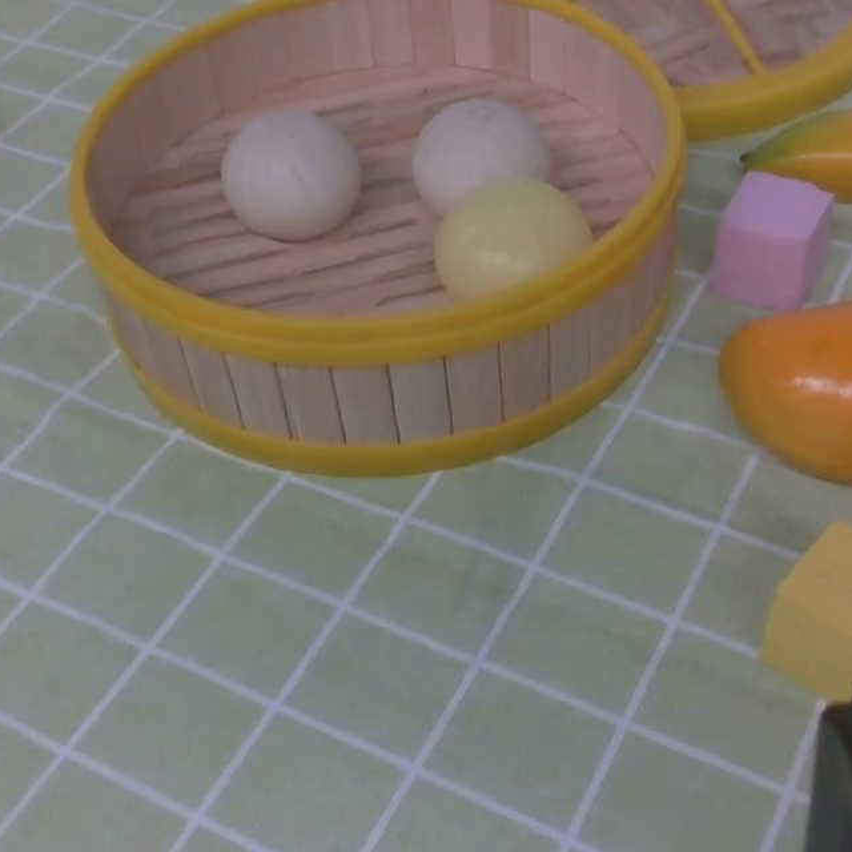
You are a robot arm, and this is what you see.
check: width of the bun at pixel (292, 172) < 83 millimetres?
yes
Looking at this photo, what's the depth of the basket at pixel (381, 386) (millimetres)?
389 millimetres or so.
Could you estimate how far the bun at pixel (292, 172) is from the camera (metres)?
That's 0.450 metres.
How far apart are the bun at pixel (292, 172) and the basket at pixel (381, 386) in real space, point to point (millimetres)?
It comes to 112 millimetres.
